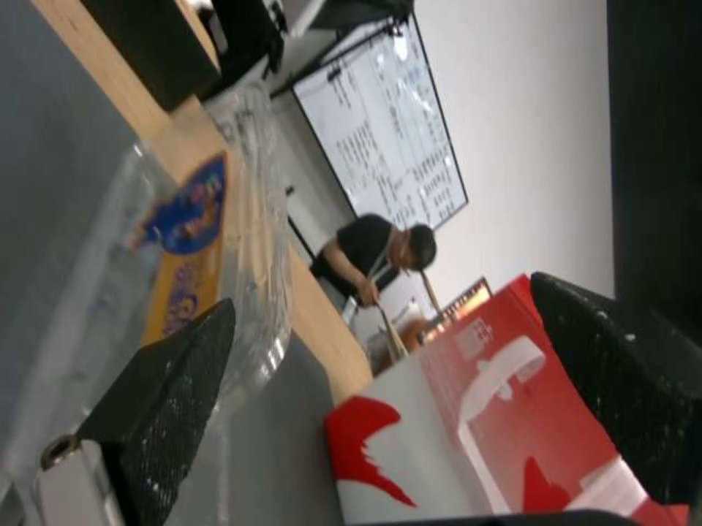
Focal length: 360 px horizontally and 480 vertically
**How far does the point at <435, 91> lie from the point of view of this shot? In meters, please.**
Somewhere near 2.64m.

**What's the distance to the point at <600, 28> from the camera position? In meters, please.**
Its depth is about 2.73m.

**What's the camera depth reading for the point at <463, 494>? In meters, please.**
Maybe 0.33m.

**Is the point at <74, 397> nearer to the camera than the point at <607, 142>, or the other way round?**
The point at <74, 397>.

